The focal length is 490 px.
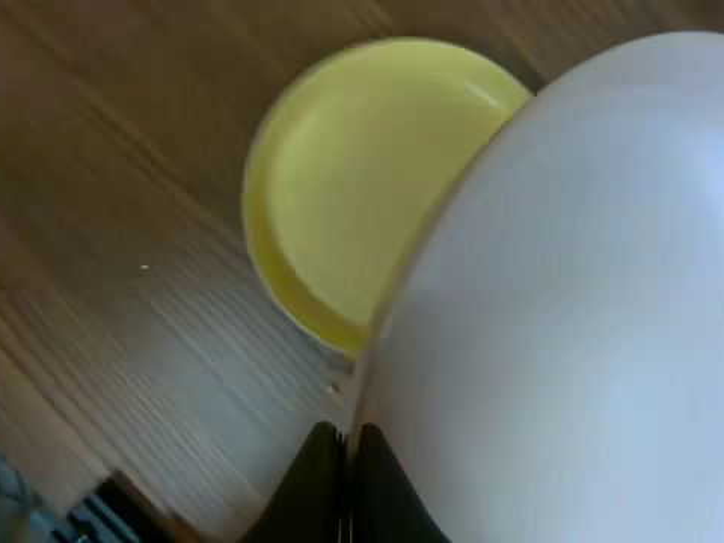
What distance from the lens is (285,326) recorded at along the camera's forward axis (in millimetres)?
328

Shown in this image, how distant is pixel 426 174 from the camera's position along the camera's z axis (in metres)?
0.293

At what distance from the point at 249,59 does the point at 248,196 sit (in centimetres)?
8.9

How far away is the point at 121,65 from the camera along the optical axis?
1.010 feet

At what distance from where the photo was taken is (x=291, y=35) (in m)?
0.297

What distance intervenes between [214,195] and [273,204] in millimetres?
49

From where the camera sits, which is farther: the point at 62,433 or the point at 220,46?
the point at 62,433

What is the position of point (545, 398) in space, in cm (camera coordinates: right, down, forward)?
(4.5, 3.1, 12.2)

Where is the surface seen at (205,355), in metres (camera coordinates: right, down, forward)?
(-0.108, 0.058, 0.336)

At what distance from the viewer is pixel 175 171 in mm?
316

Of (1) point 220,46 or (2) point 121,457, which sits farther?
(2) point 121,457

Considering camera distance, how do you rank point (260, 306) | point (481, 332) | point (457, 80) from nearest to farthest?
point (481, 332), point (457, 80), point (260, 306)

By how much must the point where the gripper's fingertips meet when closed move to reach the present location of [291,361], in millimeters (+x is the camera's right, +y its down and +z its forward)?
(-44, 27, 237)

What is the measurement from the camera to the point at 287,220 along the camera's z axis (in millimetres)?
299

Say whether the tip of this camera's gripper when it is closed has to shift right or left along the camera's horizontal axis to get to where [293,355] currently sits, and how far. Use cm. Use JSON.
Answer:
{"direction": "left", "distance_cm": 4.3}

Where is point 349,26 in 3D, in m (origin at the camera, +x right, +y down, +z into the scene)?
(-0.008, -0.147, 0.294)

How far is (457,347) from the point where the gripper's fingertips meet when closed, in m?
0.033

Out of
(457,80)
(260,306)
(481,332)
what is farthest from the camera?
(260,306)

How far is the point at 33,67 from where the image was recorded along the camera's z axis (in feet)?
1.024

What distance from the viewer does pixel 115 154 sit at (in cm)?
31.8

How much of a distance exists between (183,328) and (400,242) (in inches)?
6.33

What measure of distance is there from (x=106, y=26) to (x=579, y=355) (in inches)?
13.14

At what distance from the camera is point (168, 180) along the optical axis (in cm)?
31.8

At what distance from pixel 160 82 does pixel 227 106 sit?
0.152ft

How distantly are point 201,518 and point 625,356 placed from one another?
0.338 metres

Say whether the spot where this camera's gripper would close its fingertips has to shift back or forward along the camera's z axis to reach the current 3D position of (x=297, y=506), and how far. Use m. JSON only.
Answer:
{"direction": "back", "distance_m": 0.033}
